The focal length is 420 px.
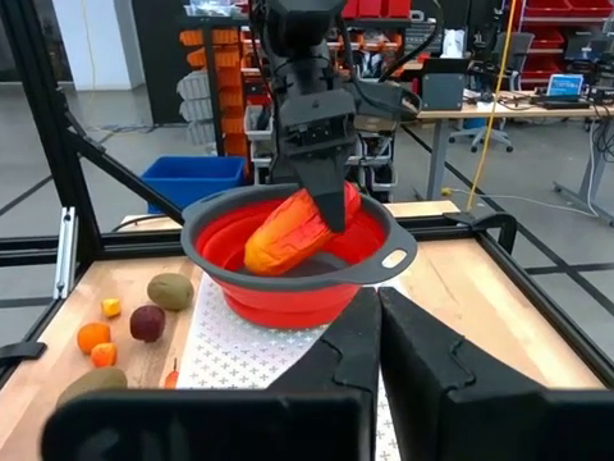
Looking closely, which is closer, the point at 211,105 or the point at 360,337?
the point at 360,337

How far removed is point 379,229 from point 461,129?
504.8cm

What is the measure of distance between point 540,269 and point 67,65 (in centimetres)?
581.6

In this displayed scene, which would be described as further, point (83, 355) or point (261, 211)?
point (83, 355)

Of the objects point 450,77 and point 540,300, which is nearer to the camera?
point 540,300

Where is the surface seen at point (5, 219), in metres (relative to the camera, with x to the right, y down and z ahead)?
(-2.094, -0.075, 3.012)

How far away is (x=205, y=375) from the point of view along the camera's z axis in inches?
13.27

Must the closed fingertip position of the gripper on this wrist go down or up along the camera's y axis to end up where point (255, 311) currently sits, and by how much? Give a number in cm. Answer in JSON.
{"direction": "down", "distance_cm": 5.2}

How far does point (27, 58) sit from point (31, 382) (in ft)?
1.468

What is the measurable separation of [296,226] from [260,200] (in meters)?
0.121

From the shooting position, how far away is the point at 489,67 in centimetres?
300.4

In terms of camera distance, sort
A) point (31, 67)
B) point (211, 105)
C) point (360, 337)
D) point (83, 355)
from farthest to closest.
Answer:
point (211, 105) → point (31, 67) → point (83, 355) → point (360, 337)

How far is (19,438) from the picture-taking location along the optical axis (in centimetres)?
45.1

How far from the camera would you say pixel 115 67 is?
17.603ft

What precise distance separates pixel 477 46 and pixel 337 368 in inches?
230.78

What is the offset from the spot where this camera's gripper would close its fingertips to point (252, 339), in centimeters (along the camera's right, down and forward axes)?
(-6.6, 7.8, 26.3)

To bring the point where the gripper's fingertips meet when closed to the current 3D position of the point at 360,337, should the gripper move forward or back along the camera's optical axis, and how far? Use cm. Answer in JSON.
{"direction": "back", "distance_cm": 3.4}

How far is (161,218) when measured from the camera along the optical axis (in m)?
0.917

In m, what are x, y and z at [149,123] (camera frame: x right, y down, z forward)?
(-1.928, -1.309, 5.217)

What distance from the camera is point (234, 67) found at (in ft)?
8.873

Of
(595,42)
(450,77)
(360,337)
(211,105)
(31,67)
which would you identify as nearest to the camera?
(360,337)

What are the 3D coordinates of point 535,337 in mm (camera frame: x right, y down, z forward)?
(321, 150, 554)

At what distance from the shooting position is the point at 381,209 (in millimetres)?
424

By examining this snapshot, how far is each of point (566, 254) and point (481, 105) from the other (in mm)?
1075

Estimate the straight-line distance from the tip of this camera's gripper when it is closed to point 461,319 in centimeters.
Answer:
54.3

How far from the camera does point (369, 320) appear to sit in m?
0.082

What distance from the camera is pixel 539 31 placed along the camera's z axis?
4.975 metres
